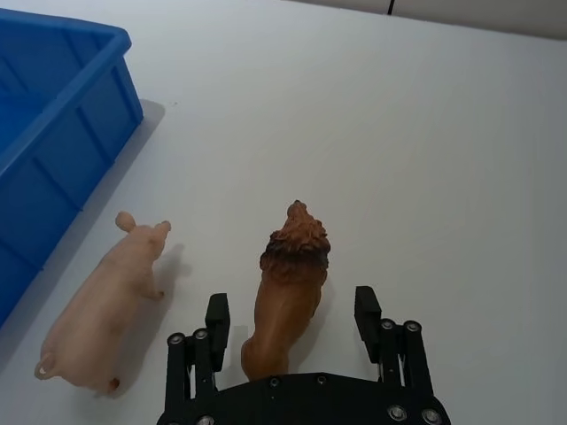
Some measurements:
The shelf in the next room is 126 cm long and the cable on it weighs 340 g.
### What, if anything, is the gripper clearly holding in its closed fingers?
Nothing; its fingers are open.

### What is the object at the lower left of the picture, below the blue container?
It is a toy pig.

### Seen from the camera, which is farther off, the reddish-brown doll at (288, 301) or the box at (53, 133)?
the box

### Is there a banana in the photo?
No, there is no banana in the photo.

### The pink doll at (103, 305) and point (497, 204): how much farther off is the second one?
~3.7 in

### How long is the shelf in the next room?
126 cm

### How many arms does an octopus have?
An octopus has eight arms.

